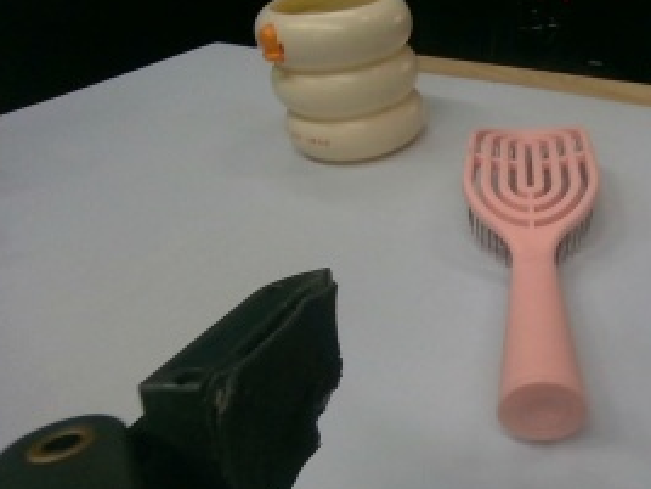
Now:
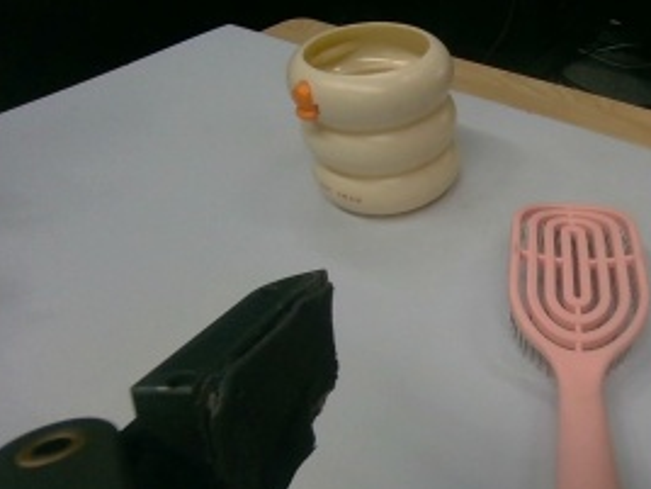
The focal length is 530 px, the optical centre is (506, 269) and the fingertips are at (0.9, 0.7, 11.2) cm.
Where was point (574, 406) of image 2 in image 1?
[525, 267]
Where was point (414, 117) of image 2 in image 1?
[374, 57]
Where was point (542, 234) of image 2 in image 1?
[498, 145]
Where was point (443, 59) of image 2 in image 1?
[400, 8]
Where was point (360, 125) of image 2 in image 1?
[323, 63]
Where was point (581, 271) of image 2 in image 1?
[534, 168]
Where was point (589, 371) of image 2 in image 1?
[541, 241]
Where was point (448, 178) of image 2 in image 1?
[412, 128]
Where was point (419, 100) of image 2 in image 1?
[378, 41]
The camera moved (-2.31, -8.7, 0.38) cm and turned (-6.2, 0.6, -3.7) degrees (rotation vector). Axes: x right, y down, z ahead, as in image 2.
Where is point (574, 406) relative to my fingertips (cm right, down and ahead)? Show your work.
Same point in image 1: (525, 267)
Lens distortion: small
Without the rotation = (525, 267) rotated by (6.2, -0.6, 3.7) degrees = (521, 211)
Disparity in y = 211 − 406 = -195 px
Pixels from centre = 211 − 269 = -58 px
Depth = (focal length × move down − pixels from centre × move ahead) ÷ disparity = (530 × (-8.7) − (-58) × 0.38) ÷ (-195) = (-4611 − (-22.04)) ÷ (-195) = -4588.96 ÷ (-195) = 23.5 cm
Right of the camera = (x − centre x) × depth ÷ focal length = (574 − 506) × 23.5 ÷ 530 = 3.0 cm
Down from the camera = (y − centre y) × depth ÷ focal length = (406 − 269) × 23.5 ÷ 530 = 6.1 cm
Offset = (right, down, depth) − fingertips = (3.0, 6.1, 23.5) − (0.9, 0.7, 11.2) = (2.1, 5.4, 12.3) cm
Between the fingers? no
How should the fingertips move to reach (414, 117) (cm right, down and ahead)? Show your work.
Same point in image 1: (374, 57)
Lens distortion: small
Without the rotation = (374, 57) rotated by (6.2, -0.6, 3.7) degrees = (378, -22)
Disparity in y = -22 − 117 = -139 px
Pixels from centre = -22 − 269 = -291 px
Depth = (focal length × move down − pixels from centre × move ahead) ÷ disparity = (530 × (-8.7) − (-291) × 0.38) ÷ (-139) = (-4611 − (-110.58)) ÷ (-139) = -4500.42 ÷ (-139) = 32.4 cm
Right of the camera = (x − centre x) × depth ÷ focal length = (414 − 506) × 32.4 ÷ 530 = -5.6 cm
Down from the camera = (y − centre y) × depth ÷ focal length = (117 − 269) × 32.4 ÷ 530 = -9.3 cm
Offset = (right, down, depth) − fingertips = (-5.6, -9.3, 32.4) − (0.9, 0.7, 11.2) = (-6.5, -10.0, 21.2) cm
Between the fingers? no
